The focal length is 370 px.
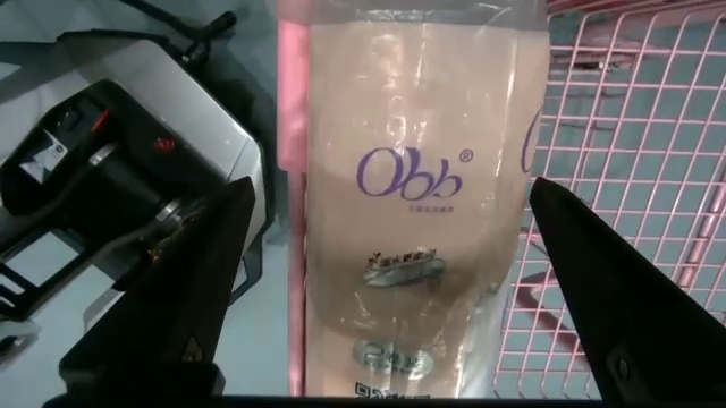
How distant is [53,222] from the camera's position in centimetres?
61.8

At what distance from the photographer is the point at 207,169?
652mm

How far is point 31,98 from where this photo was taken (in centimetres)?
59.3

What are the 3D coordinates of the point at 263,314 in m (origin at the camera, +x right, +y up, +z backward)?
(-0.236, -0.278, -0.946)

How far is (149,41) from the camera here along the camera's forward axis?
1.892 ft

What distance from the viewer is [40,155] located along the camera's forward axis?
0.673 metres

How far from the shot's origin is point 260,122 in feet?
2.738

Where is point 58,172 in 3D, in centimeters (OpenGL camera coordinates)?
(-53.9, 5.6, -68.1)

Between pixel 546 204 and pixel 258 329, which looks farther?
pixel 258 329

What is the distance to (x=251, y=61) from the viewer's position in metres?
0.785

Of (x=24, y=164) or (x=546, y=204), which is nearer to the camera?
(x=546, y=204)

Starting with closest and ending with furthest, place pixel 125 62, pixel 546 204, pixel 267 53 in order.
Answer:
pixel 546 204, pixel 125 62, pixel 267 53

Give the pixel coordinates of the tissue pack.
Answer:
(421, 306)

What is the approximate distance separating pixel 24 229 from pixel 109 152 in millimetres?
170

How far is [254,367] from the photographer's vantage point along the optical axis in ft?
3.328

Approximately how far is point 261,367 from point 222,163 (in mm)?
632

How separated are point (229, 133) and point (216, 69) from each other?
24.5cm

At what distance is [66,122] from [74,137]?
0.086 feet
